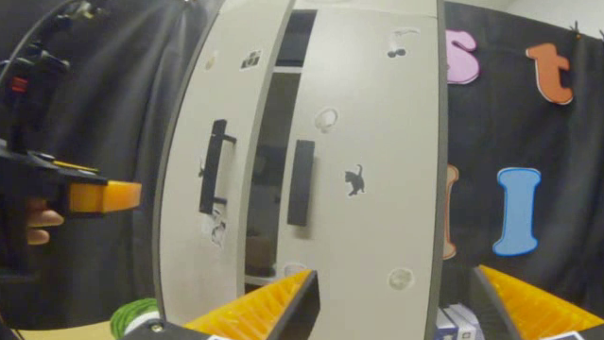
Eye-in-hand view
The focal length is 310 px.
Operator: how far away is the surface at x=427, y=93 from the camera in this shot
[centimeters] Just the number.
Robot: 49.4
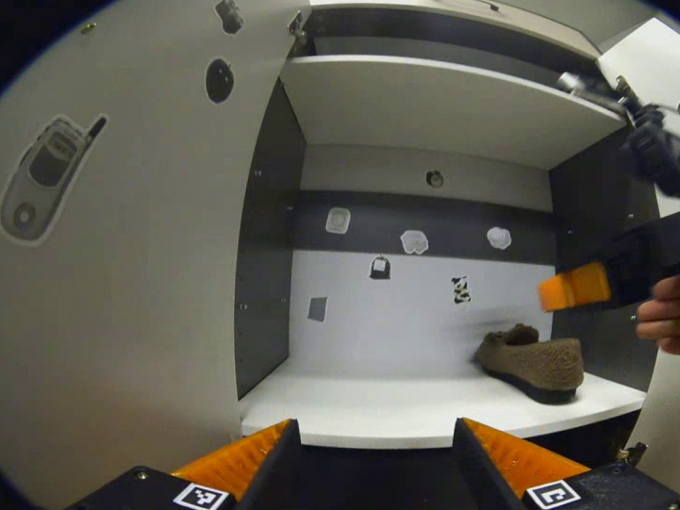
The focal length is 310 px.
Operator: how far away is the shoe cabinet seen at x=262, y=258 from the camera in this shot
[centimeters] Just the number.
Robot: 35.1
